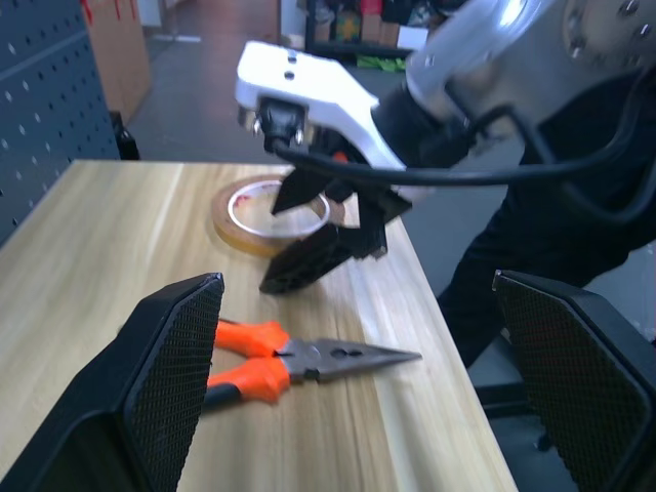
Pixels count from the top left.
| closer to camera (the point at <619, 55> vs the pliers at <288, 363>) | The point at <619, 55> |
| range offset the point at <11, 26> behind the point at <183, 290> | 8.6 inches |
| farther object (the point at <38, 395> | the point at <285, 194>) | The point at <285, 194> |
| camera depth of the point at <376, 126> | 7.4 inches |
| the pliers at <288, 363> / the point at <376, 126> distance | 5.0 inches |
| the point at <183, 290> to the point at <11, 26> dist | 13.9 inches |
